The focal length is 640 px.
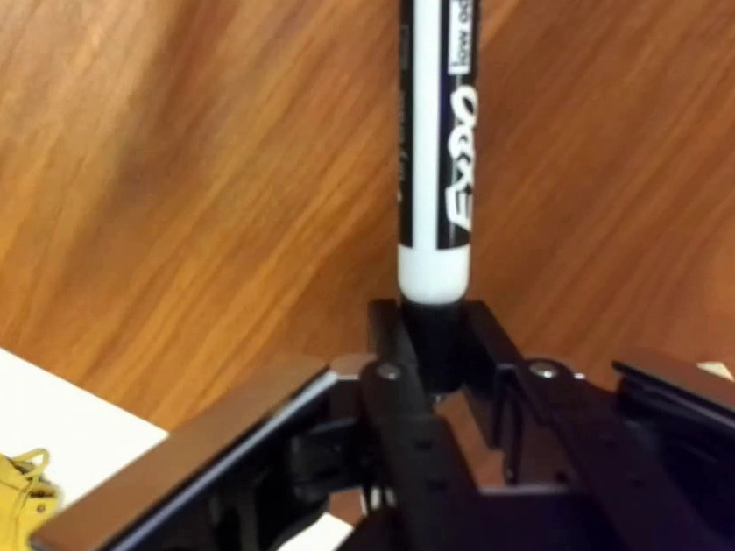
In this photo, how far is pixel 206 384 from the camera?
0.725 ft

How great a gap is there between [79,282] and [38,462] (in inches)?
42.45

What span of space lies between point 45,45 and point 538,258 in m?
0.162

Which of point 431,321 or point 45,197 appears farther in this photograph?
point 45,197

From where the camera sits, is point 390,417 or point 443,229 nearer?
point 390,417

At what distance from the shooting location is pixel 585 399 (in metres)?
0.116

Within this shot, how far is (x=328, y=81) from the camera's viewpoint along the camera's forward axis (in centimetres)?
18.5

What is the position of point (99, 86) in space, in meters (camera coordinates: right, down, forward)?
(-0.077, -0.055, 0.180)

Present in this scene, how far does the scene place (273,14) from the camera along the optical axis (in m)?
0.177

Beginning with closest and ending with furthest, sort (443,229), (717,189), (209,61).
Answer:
1. (443,229)
2. (209,61)
3. (717,189)

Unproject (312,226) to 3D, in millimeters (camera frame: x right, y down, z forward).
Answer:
(-18, -16, 202)

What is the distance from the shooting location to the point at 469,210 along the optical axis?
154 mm

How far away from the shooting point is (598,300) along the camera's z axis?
220 millimetres

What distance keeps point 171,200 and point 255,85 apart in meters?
0.044

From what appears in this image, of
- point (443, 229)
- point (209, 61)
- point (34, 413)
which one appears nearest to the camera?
point (443, 229)

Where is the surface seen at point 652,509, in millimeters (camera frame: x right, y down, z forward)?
(36, 30, 84)

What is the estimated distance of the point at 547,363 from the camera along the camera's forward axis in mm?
134

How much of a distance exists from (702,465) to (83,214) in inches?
6.83

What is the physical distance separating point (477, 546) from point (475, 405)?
0.246 ft

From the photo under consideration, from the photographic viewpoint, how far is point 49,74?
0.581ft

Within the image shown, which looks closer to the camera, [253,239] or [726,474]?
[726,474]

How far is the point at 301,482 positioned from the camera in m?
0.121

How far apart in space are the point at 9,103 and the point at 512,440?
0.536ft
